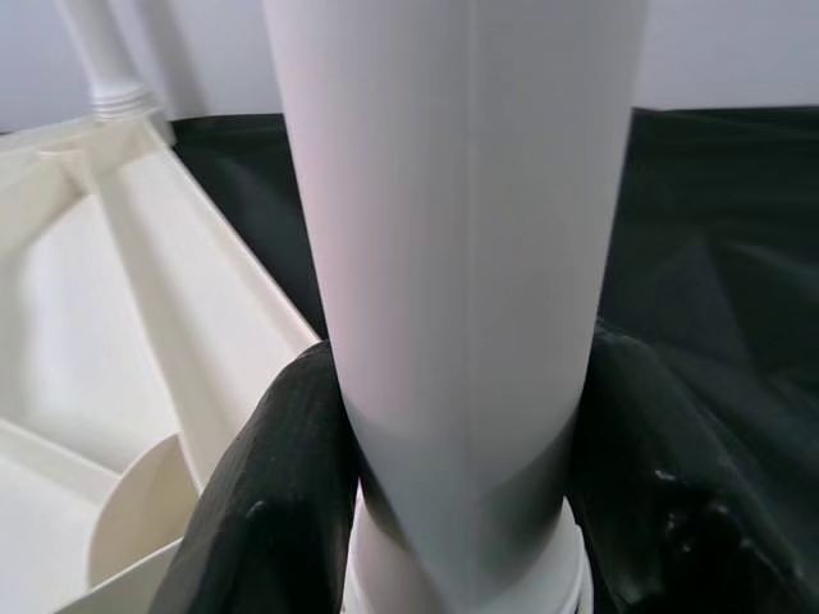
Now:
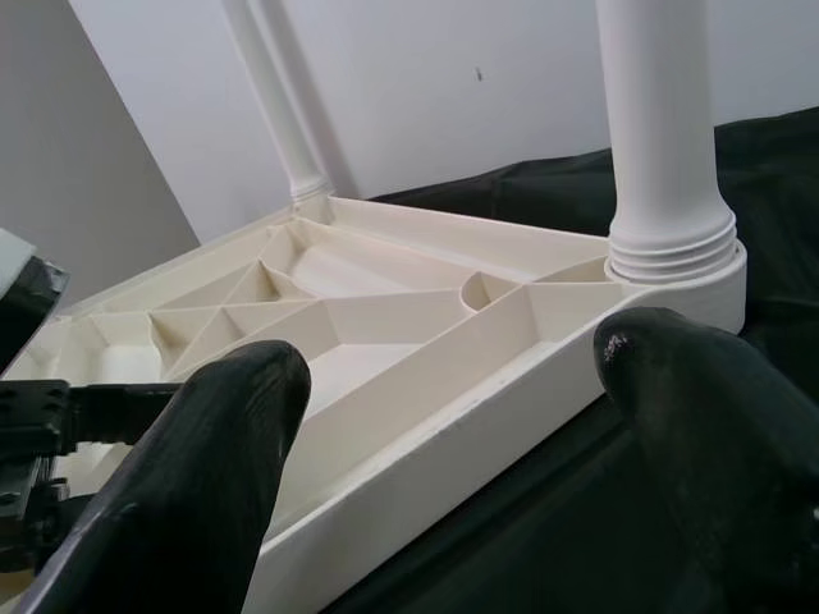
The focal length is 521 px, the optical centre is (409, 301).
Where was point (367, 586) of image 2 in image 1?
out of view
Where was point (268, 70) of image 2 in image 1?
out of view
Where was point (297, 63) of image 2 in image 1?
out of view
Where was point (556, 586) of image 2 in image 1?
out of view
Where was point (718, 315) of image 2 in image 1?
hidden
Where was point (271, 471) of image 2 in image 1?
on the gripper
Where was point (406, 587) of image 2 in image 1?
out of view
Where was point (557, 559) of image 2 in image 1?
out of view
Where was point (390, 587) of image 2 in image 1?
out of view
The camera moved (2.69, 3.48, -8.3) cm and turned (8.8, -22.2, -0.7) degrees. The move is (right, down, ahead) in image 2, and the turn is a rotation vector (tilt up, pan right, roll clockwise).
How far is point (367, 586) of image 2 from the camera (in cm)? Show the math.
Match in image 1: out of view, so can't triangulate
Depth by eye ~ 17.6 cm
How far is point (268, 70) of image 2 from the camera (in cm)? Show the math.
Match in image 1: out of view, so can't triangulate
Depth by eye ~ 58.5 cm
